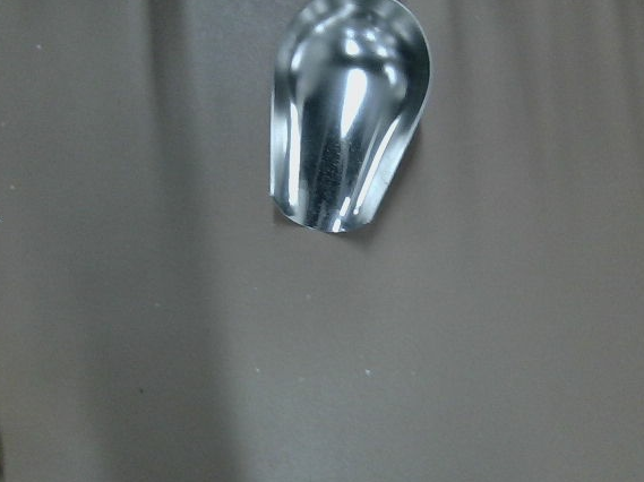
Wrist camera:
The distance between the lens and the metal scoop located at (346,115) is 339mm.
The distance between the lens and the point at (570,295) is 368mm.
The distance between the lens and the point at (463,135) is 366mm.
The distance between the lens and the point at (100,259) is 348mm.
